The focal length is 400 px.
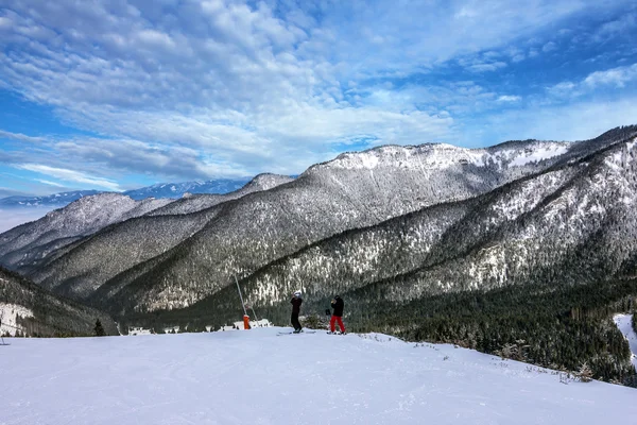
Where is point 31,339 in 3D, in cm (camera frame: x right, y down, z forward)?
(-1409, 622, 1964)

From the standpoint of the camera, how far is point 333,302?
23.5 metres

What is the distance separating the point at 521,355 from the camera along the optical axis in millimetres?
21516

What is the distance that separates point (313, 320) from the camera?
30547mm

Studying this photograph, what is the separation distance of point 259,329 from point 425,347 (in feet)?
31.4

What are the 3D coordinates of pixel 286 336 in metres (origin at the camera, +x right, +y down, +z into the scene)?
(-1.71, 6.55, 21.20)

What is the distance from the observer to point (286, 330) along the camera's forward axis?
930 inches

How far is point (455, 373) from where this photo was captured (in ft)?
47.8

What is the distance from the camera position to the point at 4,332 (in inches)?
3009

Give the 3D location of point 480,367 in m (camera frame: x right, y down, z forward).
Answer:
(6.61, 6.31, 16.36)

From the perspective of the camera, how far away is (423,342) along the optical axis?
23781 millimetres

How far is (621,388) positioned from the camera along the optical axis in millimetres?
13883

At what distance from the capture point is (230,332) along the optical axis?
22.9 m

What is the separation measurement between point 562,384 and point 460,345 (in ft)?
33.1
